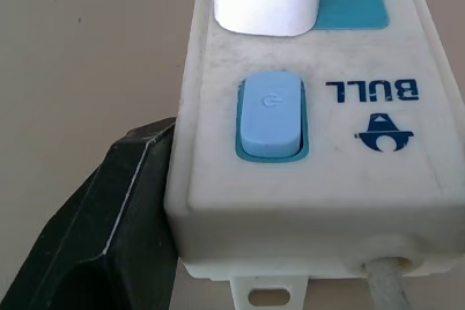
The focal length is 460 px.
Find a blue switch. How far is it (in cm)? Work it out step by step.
Position in the image: (266, 116)
Endpoints: (237, 116), (304, 116)
Span in the image = 304 - 237 = 67 px
Physical span ~ 1.2 cm
Depth = focal length * physical span / span in the image = 460 * 1.2 / 67 = 8.2 cm
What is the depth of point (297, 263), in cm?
8.4
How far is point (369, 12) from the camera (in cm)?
10.5
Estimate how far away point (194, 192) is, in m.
0.07
